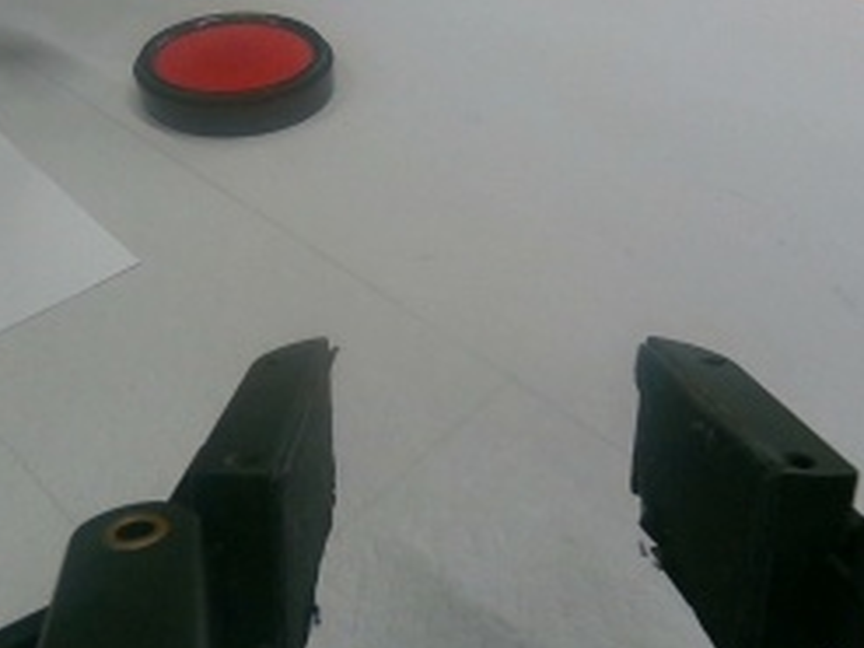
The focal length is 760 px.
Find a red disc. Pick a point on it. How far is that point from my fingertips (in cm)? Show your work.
Where the fingertips would meet: pixel (478, 400), depth ~ 11.2 cm
Red disc: pixel (243, 54), depth ~ 26.7 cm
Forward = object depth - fingertip depth = 26.7 - 11.2 = 15.5 cm
Right of the fingertips ~ -7.1 cm
Down from the fingertips ~ -11.3 cm
Straight-line distance = sqrt(forward**2 + right**2 + down**2) = sqrt(15.5**2 + (-7.1)**2 + (-11.3)**2) = 20.5 cm
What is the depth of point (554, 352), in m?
0.187
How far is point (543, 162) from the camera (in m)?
0.244
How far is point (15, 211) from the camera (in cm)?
22.2
